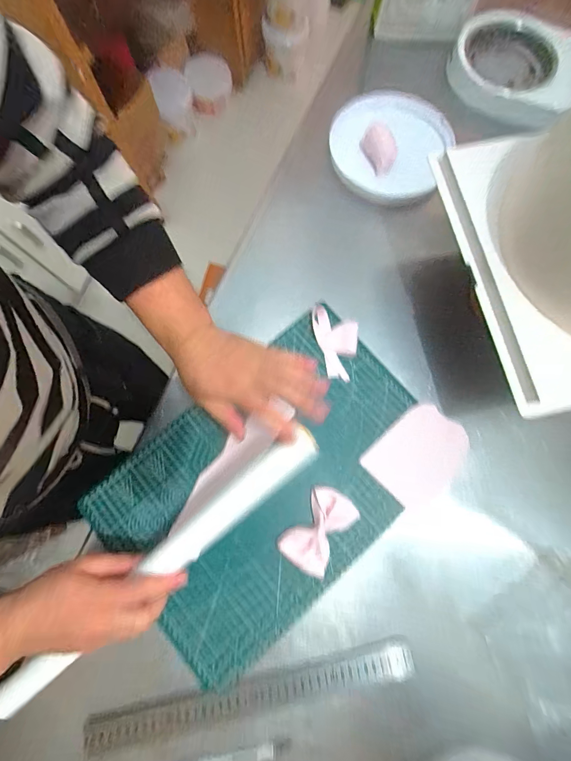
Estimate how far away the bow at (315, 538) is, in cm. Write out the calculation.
Edges: (340, 493), (296, 567)
Physical size ~ 11.2 cm
Size in pixels = sqrt((340 - 296)**2 + (567 - 493)**2) = 86 px
Focal length ~ 340 px
Depth = focal length * physical size / size in pixels = 340 * 11.2 / 86 = 44.3 cm
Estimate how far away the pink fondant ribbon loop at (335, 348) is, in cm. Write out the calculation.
Edges: (315, 305), (348, 381)
Physical size ~ 12.1 cm
Size in pixels = sqrt((348 - 315)**2 + (381 - 305)**2) = 83 px
Depth = focal length * physical size / size in pixels = 340 * 12.1 / 83 = 49.6 cm
